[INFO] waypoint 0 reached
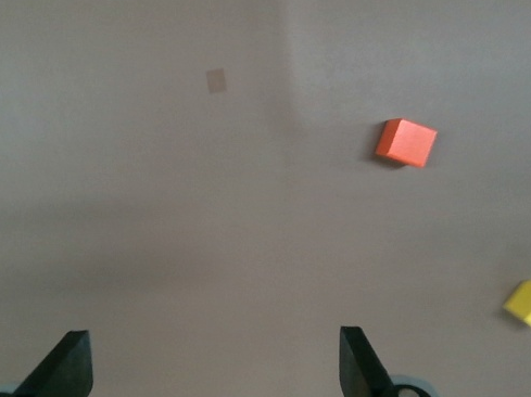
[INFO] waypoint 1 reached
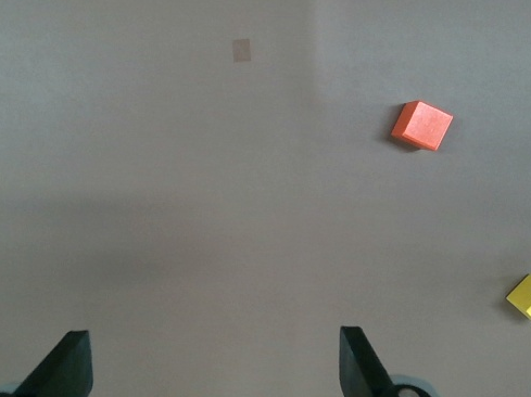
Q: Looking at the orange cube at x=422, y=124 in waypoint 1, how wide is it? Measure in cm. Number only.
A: 6.1
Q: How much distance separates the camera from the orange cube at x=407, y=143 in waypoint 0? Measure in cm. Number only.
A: 52.3
